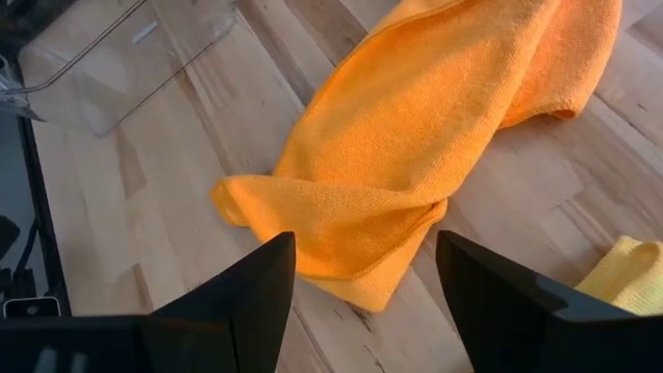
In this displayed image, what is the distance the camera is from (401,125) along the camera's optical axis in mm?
260

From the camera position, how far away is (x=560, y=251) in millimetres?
218

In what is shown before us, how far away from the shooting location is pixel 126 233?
1.146 ft

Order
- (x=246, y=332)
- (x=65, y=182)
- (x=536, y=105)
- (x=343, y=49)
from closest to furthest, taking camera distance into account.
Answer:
(x=246, y=332) < (x=536, y=105) < (x=343, y=49) < (x=65, y=182)

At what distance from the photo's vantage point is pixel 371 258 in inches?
9.77

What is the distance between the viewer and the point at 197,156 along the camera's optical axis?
1.132 ft

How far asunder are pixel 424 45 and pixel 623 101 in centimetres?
14.5

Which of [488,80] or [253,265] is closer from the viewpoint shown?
[253,265]

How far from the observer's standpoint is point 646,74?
0.748 ft

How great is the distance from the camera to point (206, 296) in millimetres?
65

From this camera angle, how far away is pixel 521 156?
0.241m

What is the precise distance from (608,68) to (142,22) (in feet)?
1.588

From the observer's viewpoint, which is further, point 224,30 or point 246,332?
point 224,30

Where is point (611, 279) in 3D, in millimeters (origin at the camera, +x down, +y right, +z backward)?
(51, 154, -181)

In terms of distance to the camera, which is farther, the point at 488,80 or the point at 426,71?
the point at 426,71

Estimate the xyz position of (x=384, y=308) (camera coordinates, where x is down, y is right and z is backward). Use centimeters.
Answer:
(8.9, 3.9, -24.5)

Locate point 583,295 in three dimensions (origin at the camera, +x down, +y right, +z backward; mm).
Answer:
(21, 48, -63)

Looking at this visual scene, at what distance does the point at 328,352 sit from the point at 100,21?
1.714ft

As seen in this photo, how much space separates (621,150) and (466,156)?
102 mm

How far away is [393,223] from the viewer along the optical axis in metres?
0.241

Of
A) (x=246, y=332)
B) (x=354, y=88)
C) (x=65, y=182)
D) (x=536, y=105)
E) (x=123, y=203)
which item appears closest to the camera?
(x=246, y=332)

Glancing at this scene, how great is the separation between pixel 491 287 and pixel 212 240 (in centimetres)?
28.0

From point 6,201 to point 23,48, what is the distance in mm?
257
